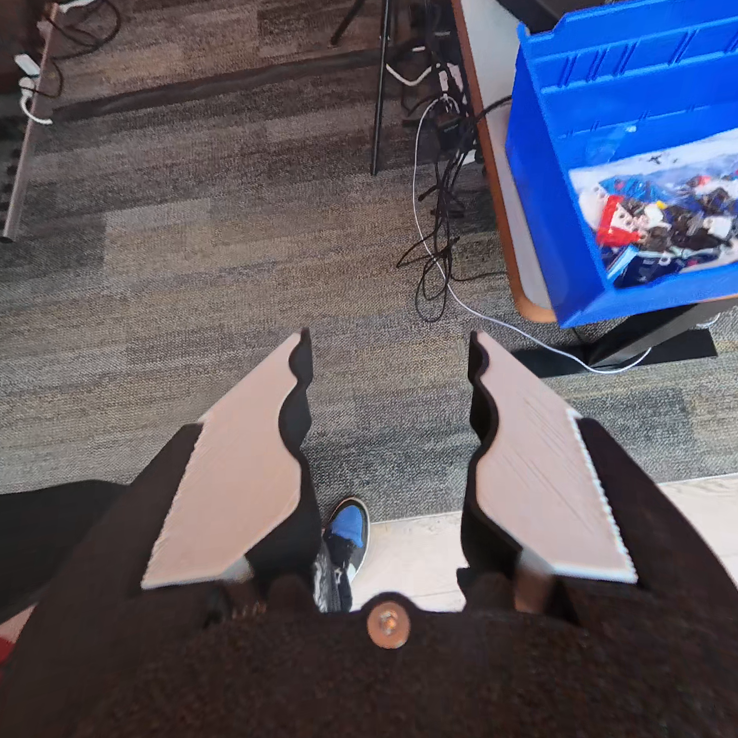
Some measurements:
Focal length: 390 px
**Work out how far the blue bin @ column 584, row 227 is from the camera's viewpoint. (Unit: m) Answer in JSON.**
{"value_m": 0.24}

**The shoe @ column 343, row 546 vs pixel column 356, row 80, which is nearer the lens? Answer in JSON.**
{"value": "shoe @ column 343, row 546"}

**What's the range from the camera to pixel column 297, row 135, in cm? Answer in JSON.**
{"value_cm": 125}

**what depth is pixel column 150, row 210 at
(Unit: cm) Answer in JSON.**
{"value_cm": 125}

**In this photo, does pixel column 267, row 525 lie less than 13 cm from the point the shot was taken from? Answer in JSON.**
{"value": true}

